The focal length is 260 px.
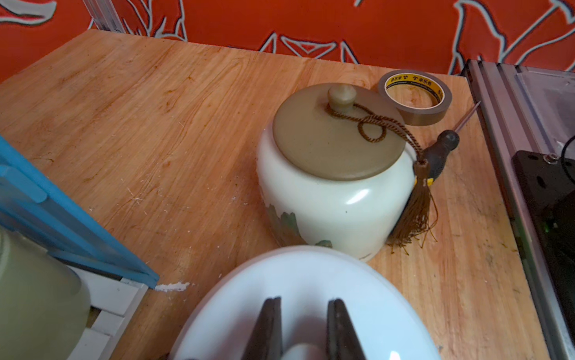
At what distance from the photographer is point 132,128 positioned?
1.150 ft

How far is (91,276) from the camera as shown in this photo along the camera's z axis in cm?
22.3

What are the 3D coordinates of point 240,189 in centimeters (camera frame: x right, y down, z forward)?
(-5.0, 0.8, 28.9)

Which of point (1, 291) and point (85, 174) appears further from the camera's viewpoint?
point (85, 174)

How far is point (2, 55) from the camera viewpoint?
0.425 meters

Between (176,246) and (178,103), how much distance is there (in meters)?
0.211

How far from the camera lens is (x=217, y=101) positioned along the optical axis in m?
0.382

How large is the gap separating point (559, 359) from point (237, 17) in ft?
2.002

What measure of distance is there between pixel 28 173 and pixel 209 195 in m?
0.166

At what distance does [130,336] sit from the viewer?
21.2 cm

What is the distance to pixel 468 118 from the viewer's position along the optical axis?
33.7 centimetres

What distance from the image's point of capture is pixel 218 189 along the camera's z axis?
29.0 centimetres

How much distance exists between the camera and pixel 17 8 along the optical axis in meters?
0.431

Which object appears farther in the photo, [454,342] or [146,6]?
[146,6]

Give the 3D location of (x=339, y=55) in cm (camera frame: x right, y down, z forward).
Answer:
(10.4, -23.2, 50.5)

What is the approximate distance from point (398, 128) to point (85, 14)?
26.05 inches

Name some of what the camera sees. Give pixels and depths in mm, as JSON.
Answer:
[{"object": "tape roll", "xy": [422, 117], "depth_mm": 332}]

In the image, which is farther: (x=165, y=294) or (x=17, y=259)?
(x=165, y=294)
